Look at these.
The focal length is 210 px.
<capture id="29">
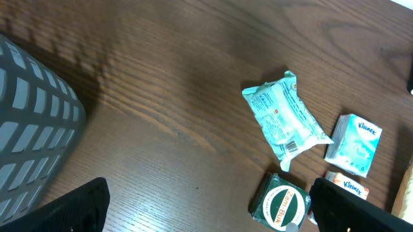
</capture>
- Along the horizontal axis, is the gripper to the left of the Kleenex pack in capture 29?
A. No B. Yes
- B. Yes
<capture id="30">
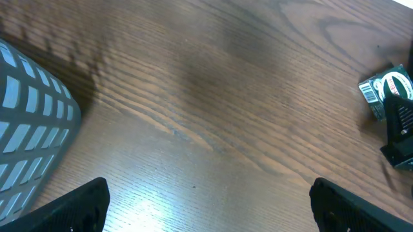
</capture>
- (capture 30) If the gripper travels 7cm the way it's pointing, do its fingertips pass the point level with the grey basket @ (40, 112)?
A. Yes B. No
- B. No
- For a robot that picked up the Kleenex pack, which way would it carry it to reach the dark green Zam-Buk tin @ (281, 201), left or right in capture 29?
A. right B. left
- B. left
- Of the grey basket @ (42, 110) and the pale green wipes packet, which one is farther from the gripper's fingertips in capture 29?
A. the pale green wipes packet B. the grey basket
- A. the pale green wipes packet
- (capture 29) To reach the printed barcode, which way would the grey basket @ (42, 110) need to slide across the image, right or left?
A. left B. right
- B. right
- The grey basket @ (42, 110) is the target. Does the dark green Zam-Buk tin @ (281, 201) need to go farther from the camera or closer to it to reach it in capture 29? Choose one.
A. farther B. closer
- B. closer
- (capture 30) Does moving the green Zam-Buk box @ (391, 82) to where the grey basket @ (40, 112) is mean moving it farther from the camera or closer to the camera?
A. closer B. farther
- A. closer
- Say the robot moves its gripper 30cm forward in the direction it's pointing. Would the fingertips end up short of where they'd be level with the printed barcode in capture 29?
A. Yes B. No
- B. No
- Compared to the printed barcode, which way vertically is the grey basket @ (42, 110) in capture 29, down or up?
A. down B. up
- B. up
